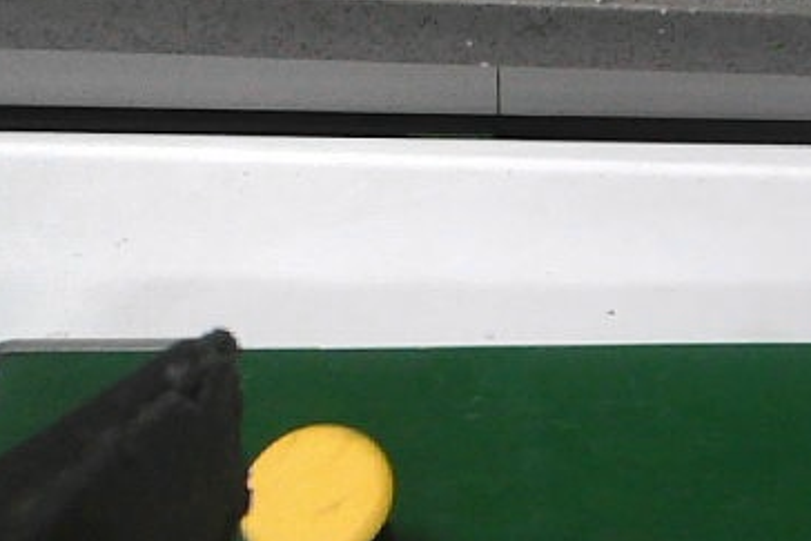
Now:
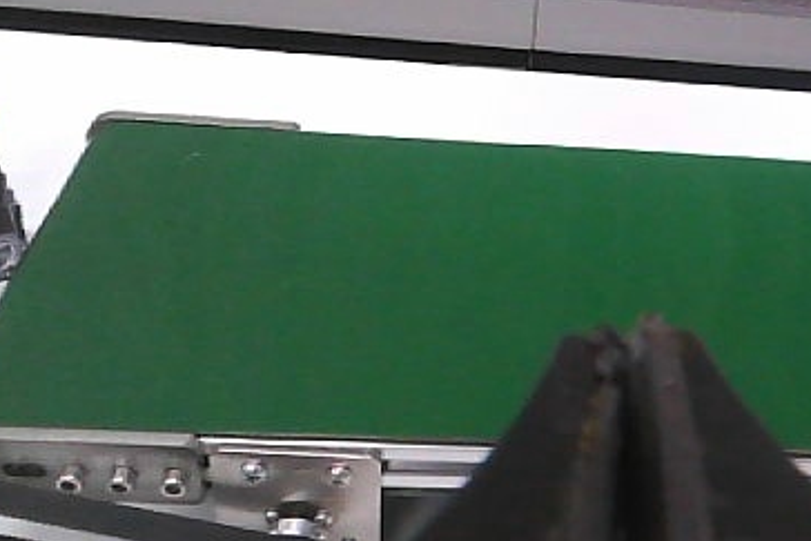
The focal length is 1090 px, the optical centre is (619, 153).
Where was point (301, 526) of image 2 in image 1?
out of view
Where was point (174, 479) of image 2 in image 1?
out of view
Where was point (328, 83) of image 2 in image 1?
[270, 184]
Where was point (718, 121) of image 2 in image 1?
[706, 203]
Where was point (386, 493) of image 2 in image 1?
out of view
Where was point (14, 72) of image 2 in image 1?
out of view
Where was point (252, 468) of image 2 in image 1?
out of view
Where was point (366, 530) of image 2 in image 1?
out of view
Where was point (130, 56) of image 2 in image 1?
[48, 164]
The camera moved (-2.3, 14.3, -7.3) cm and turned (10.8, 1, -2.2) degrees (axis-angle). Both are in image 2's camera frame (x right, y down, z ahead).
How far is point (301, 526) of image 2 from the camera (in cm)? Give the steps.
Same point in image 1: out of view, so can't triangulate
Depth ≈ 32.9 cm
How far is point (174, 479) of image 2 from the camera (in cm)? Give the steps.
Same point in image 1: out of view, so can't triangulate
Depth ≈ 31.7 cm
